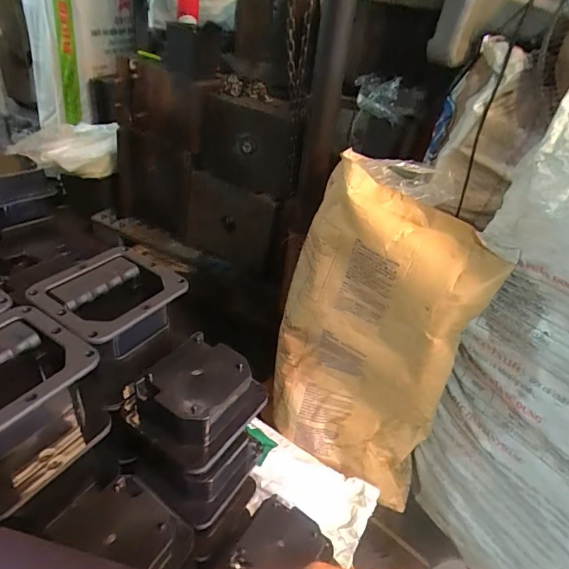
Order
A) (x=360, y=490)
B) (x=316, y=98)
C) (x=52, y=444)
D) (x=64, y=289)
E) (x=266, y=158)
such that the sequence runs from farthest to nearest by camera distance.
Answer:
(x=266, y=158)
(x=316, y=98)
(x=360, y=490)
(x=64, y=289)
(x=52, y=444)

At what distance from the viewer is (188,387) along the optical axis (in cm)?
50.0

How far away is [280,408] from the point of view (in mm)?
915

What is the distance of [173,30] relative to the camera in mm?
1669

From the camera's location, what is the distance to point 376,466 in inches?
33.99

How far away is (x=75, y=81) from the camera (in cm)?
204.3

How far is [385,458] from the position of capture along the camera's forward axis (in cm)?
85.9

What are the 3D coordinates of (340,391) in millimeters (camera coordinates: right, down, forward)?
(113, 217, 861)

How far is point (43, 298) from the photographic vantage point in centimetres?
50.1

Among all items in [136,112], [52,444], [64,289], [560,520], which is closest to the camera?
[52,444]

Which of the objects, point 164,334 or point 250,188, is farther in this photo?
point 250,188

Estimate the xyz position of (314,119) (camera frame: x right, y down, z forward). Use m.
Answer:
(0.076, -0.417, 1.072)

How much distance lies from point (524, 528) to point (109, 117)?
1761 millimetres

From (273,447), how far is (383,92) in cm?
87.0

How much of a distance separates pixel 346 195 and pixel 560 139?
29.9 cm

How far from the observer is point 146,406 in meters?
0.502

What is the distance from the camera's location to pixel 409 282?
0.669 meters

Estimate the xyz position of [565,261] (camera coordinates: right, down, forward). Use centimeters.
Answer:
(36.3, -3.0, 54.8)

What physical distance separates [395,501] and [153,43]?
2.063 m

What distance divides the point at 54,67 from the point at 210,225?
1.554 m

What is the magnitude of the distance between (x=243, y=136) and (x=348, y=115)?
1.030ft

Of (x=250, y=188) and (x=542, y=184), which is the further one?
(x=250, y=188)

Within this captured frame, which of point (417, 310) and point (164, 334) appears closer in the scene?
point (164, 334)
